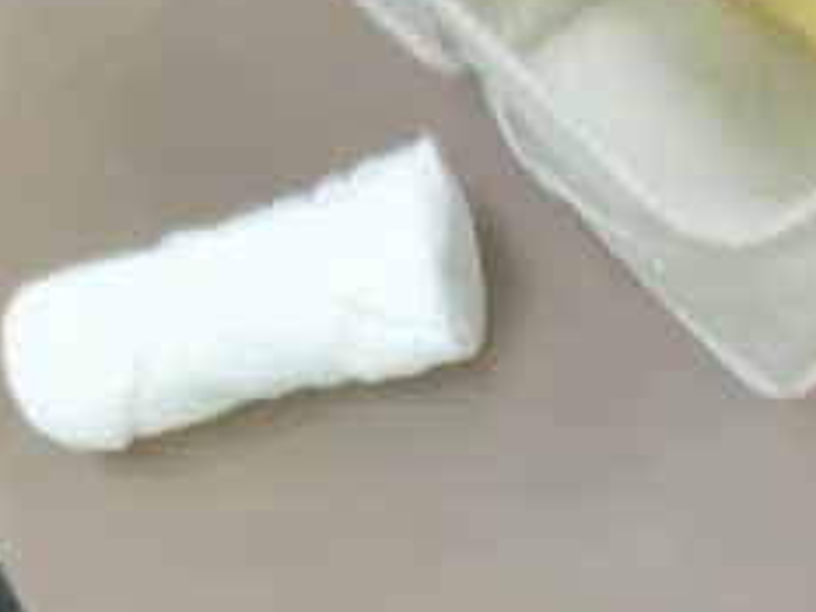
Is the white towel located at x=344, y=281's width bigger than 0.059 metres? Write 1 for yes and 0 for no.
1
